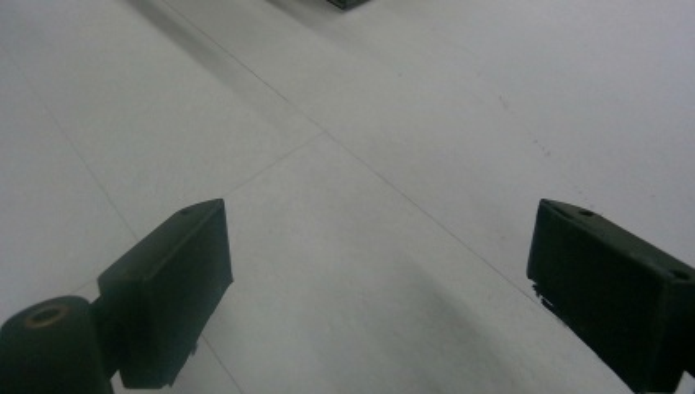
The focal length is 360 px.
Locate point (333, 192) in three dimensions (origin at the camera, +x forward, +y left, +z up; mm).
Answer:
(154, 6, 2)

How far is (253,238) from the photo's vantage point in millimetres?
141

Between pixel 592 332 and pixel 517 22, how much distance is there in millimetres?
229

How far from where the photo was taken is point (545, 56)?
0.719 feet

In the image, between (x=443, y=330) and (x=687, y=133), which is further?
(x=687, y=133)

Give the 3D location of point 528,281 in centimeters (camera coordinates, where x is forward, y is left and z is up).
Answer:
(13.6, -7.0, -3.3)

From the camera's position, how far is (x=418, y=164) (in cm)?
16.6

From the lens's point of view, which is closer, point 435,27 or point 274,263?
point 274,263

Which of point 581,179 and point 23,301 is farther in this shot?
point 581,179

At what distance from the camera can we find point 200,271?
79 millimetres

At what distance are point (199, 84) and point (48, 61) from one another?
86 millimetres

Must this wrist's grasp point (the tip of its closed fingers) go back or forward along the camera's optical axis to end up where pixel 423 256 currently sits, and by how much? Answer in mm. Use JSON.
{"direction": "forward", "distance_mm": 28}

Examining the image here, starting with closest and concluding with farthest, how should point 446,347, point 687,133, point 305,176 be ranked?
point 446,347 < point 305,176 < point 687,133

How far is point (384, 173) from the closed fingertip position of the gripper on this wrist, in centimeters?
5.3

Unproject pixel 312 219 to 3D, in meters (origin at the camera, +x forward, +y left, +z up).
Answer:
(0.147, 0.014, -0.009)

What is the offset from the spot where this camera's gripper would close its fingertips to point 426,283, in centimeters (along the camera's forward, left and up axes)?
(2.2, -2.1, -2.6)

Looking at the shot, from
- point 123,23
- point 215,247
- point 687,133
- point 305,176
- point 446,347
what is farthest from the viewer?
point 123,23

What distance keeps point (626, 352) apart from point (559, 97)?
16.9cm

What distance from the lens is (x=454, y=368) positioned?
118 mm

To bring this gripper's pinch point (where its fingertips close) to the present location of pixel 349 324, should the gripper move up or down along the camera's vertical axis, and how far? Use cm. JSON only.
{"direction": "down", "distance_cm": 3.8}

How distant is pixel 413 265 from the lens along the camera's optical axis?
0.452 feet

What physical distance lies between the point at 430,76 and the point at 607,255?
0.507ft

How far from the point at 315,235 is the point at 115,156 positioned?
0.326 ft

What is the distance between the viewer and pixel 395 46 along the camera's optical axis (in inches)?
8.53

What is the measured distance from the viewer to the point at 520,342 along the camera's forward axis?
0.406ft

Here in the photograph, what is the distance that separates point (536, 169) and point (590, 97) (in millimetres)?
72

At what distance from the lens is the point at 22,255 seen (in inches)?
5.19
